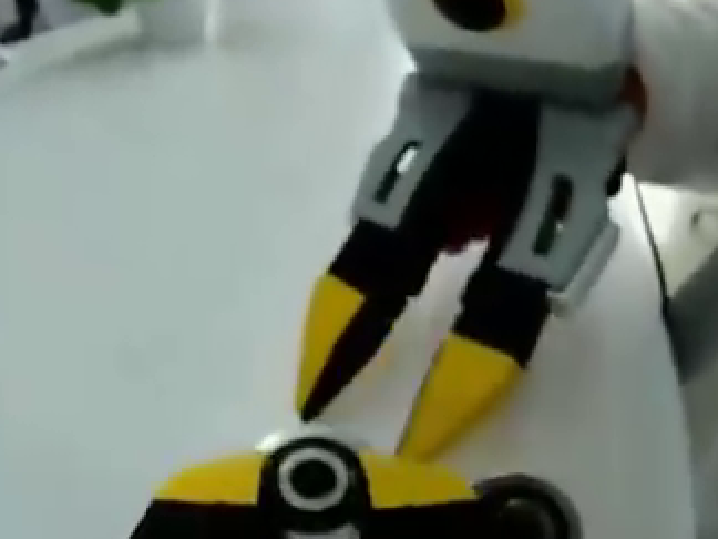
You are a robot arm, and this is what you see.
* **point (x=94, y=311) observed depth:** 19.0 centimeters
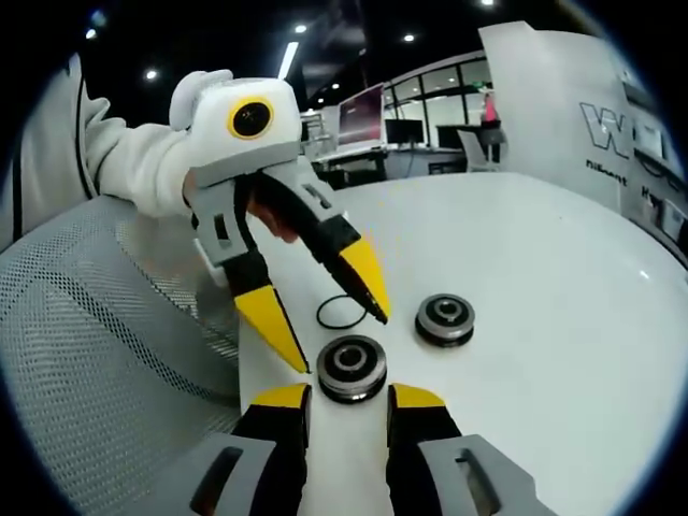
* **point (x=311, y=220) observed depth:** 13.1 centimeters
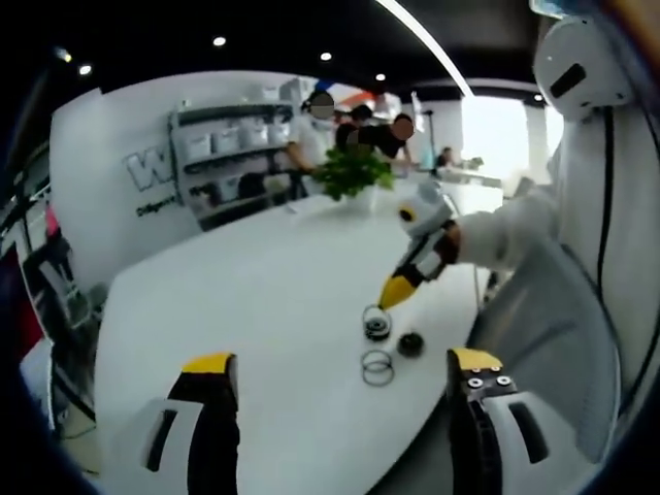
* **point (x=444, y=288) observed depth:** 42.6 centimeters
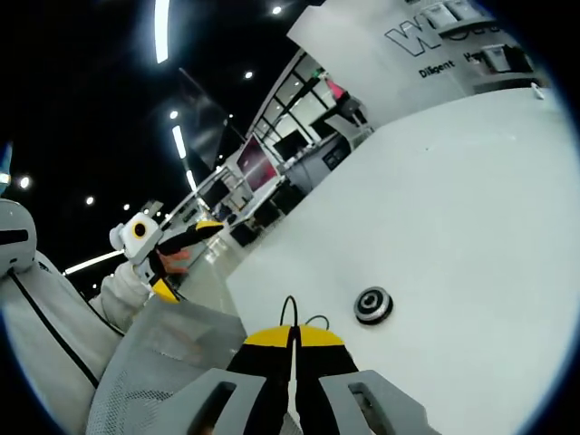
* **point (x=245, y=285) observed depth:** 48.1 centimeters
